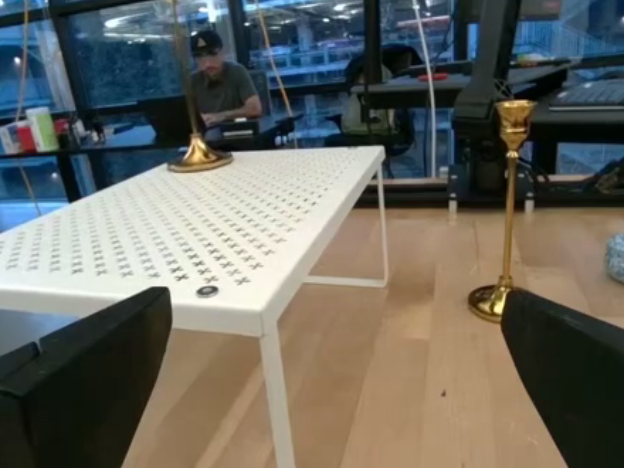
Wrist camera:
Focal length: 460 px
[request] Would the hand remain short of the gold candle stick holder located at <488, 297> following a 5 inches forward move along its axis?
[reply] yes
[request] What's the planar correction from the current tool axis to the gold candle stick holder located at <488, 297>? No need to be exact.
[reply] right 7 inches and down 6 inches
